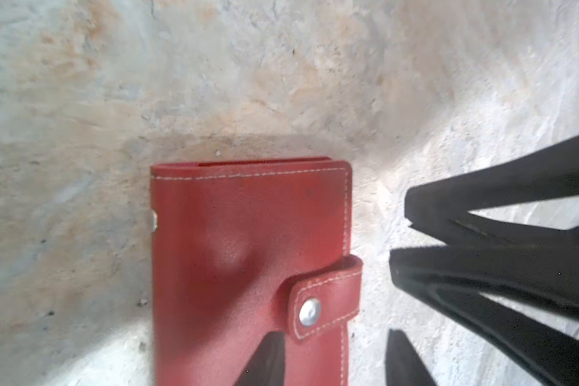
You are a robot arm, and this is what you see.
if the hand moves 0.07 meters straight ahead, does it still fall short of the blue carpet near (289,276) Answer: I don't see any blue carpet in this image.
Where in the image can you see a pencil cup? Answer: I can't tell, because I don't see any pencil cup.
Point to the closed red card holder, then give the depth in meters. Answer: (250,250), 0.119 meters
